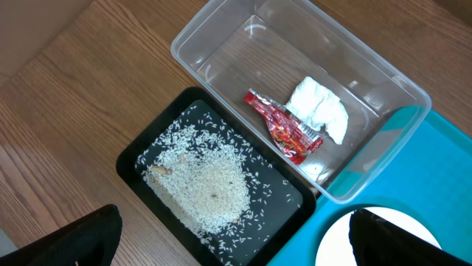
[request] In a copy of this image mirrored left-to-right, is the rice to the left or right of the red wrapper?
[reply] right
[request] A scan reads the image's pixels row by row starting from the top. Which does it reach first, the red wrapper or the rice?
[reply] the red wrapper
[request] In a swap of the red wrapper and the rice, is the rice's trip across the image toward the left or right?
[reply] right
[request] With only a small cloth at hand, which would be harder to cover completely, the white napkin at (313,104) or the rice?
[reply] the rice
[request] From one position equally far from both, which of the white napkin at (313,104) or the rice would only fit entirely in the frame at a wider zoom?
[reply] the rice
